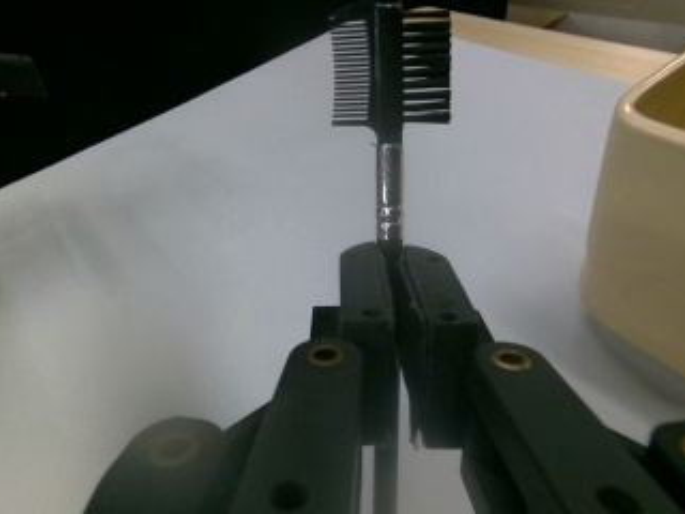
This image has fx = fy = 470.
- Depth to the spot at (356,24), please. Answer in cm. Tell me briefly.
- About 8.4 cm.
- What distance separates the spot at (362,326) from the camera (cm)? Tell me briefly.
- Depth: 7.5 cm.
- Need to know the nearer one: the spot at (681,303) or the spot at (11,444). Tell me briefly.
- The spot at (681,303), it seems.
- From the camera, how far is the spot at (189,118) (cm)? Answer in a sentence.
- The camera is 48.8 cm from the spot at (189,118).
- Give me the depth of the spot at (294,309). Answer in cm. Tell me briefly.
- 27.1 cm.
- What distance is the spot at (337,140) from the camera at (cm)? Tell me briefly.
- Looks like 39.1 cm.
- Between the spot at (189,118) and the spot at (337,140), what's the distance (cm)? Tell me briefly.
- Around 18.9 cm.
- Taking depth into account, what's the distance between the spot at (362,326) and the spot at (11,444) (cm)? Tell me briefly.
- ~26.6 cm
